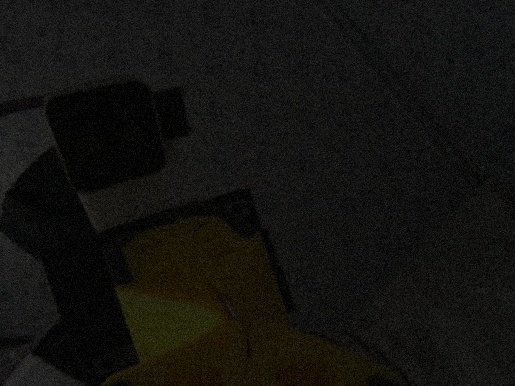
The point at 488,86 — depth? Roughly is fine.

approximately 60 cm

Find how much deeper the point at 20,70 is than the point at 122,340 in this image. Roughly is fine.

approximately 46 cm

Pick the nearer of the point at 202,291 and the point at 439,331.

the point at 202,291

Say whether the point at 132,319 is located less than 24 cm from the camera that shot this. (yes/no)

yes

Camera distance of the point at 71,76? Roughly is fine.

approximately 64 cm

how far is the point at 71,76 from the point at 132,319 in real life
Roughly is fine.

approximately 65 cm

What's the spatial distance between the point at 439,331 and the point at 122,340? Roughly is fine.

approximately 60 cm

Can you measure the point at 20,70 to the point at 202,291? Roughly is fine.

approximately 69 cm

